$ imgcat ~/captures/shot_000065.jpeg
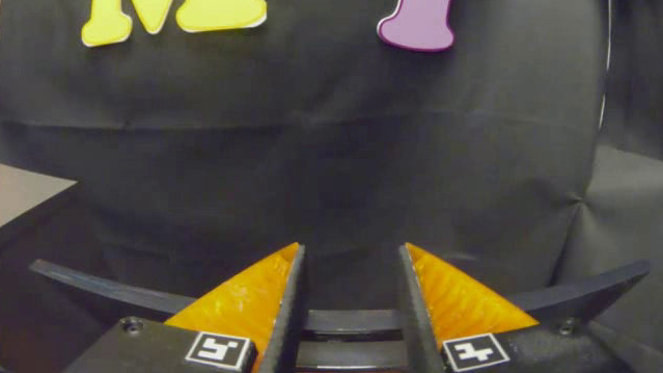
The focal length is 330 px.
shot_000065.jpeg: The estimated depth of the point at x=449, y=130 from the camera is 43.4 cm.
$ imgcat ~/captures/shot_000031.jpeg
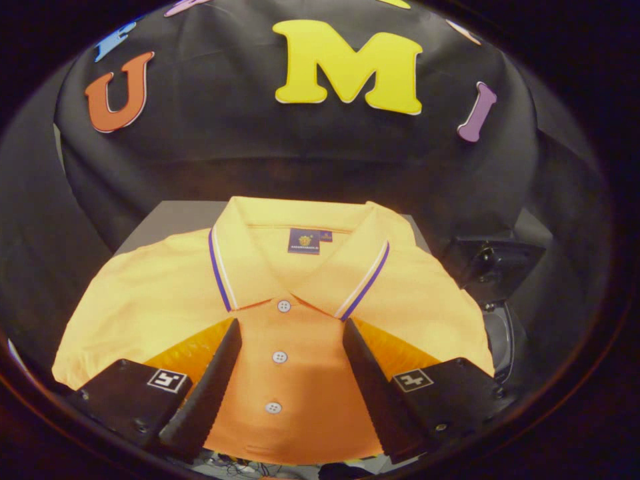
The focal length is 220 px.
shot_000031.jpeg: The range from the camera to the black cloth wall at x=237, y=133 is 46.5 cm.
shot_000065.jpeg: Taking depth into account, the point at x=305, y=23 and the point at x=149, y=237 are 47.8 cm apart.
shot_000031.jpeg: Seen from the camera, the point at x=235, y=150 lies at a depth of 50.1 cm.
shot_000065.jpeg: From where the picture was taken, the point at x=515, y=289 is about 55.3 cm away.
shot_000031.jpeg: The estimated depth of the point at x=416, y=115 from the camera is 44.4 cm.
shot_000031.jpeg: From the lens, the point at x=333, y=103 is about 42.4 cm away.
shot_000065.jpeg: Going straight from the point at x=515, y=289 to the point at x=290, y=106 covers 56.0 cm.
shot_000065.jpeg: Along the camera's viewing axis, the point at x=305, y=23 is 36.6 cm out.
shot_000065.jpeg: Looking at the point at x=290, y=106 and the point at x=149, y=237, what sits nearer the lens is the point at x=290, y=106.
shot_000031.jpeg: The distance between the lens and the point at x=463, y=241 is 77.5 cm.
